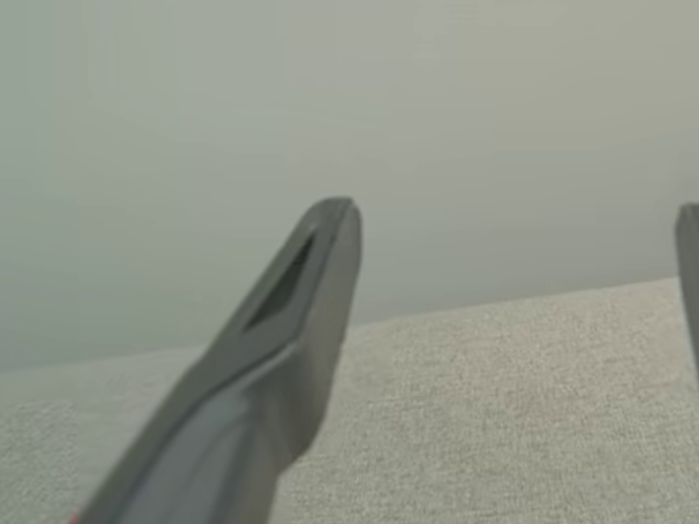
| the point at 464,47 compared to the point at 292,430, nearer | The point at 292,430 |
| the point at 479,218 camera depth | 64.3 centimetres |
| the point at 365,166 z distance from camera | 63.4 centimetres |
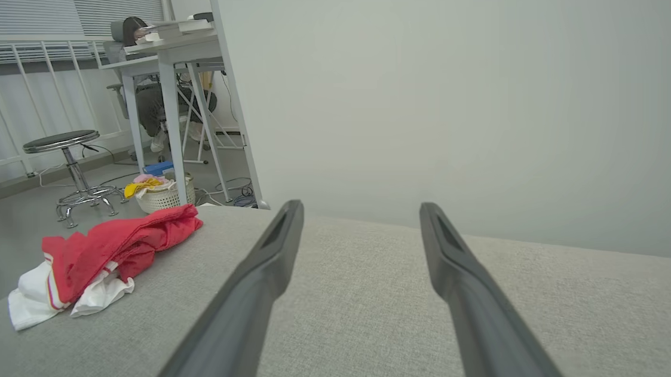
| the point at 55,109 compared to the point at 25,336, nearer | The point at 25,336 |
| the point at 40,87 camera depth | 240.3 centimetres |
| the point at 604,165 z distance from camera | 49.2 centimetres |
